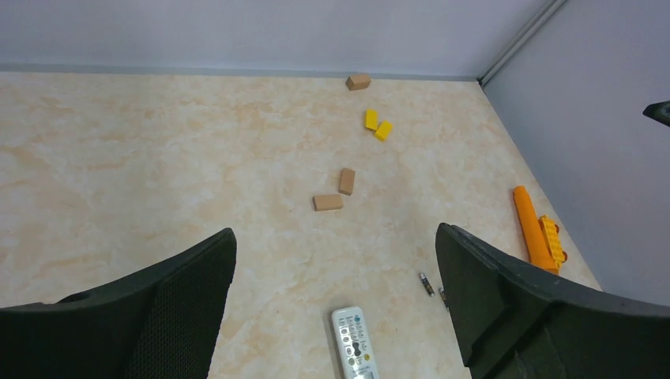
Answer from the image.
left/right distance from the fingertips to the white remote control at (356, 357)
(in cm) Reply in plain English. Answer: For the fingers to line up with the white remote control at (356, 357), the hand should shift 2.3 cm to the right.
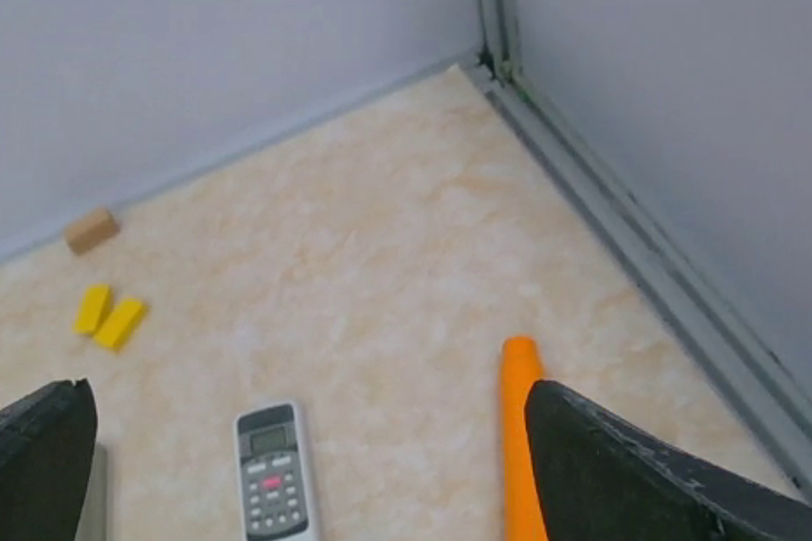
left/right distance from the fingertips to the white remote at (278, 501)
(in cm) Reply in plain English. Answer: For the fingers to line up with the white remote at (278, 501), the hand should shift 2.7 cm to the left.
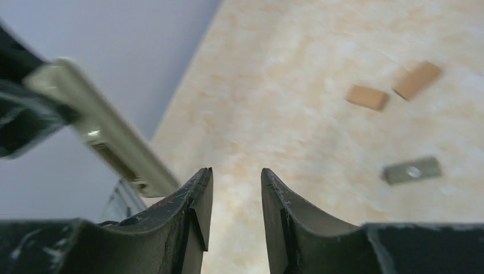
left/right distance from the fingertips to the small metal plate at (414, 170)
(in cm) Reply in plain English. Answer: For the fingers to line up with the small metal plate at (414, 170), the hand should shift 21.3 cm to the right.
